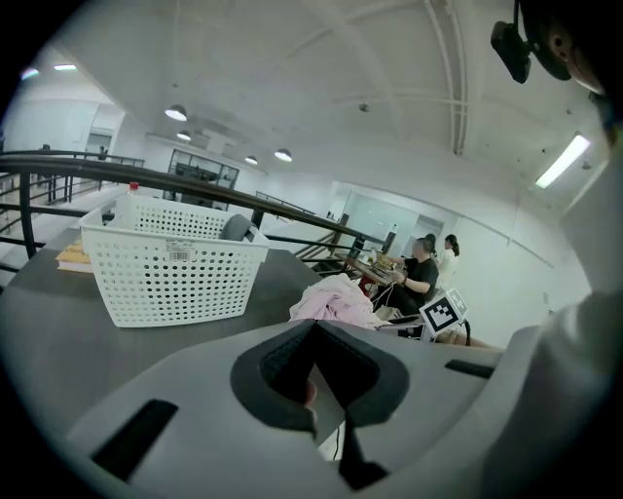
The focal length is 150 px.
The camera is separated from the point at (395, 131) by 8ft.
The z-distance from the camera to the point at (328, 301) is 1ft.
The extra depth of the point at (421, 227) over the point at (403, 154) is 4ft.
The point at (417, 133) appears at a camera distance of 7ft.
